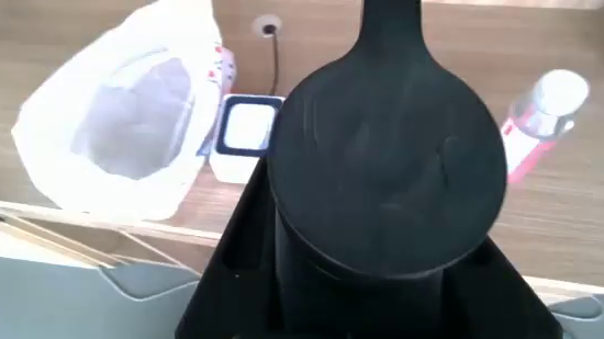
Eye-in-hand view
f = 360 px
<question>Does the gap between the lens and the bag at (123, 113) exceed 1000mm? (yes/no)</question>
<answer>no</answer>
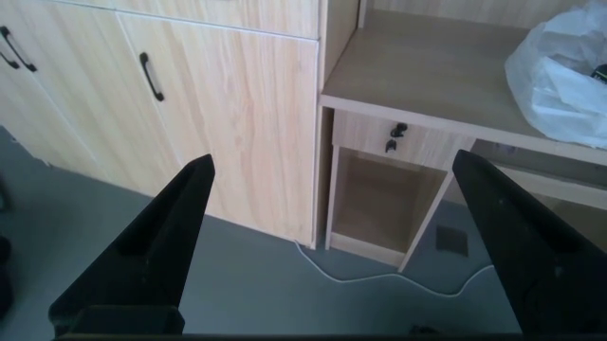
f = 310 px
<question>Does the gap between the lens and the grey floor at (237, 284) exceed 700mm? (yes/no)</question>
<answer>yes</answer>
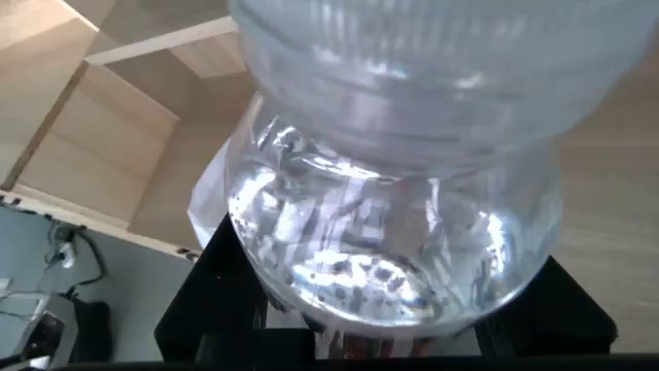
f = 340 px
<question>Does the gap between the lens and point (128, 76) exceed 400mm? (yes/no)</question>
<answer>yes</answer>
